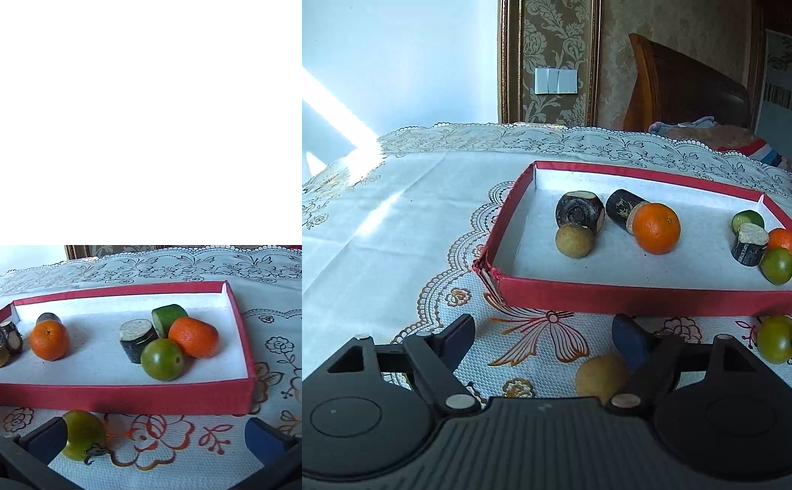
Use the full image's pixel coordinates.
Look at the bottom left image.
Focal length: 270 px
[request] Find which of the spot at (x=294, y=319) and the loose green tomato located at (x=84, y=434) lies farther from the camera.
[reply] the spot at (x=294, y=319)
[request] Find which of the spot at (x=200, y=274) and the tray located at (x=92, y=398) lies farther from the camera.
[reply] the spot at (x=200, y=274)
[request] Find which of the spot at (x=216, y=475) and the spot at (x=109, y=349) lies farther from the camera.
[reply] the spot at (x=109, y=349)
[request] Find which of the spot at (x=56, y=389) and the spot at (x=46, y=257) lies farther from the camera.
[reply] the spot at (x=46, y=257)
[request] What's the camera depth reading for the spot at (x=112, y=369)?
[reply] approximately 25.0 cm
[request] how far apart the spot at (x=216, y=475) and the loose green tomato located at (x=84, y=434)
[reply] approximately 8.5 cm
